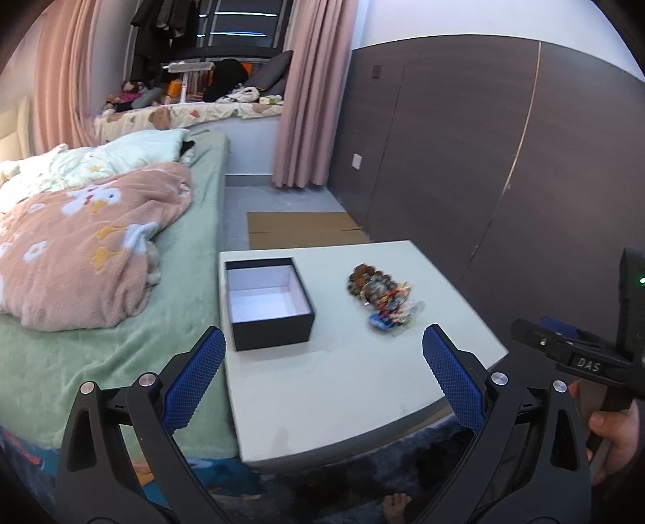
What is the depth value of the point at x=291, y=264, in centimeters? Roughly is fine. About 38 centimeters.
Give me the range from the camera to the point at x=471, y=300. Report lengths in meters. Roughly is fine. It's roughly 0.79 meters from the lens.
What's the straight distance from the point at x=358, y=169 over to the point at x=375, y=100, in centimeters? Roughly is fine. Best guess: 47 centimeters.
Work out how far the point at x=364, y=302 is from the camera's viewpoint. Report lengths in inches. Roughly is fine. Around 16 inches.
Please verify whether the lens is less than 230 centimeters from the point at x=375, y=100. yes
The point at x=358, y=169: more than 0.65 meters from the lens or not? yes
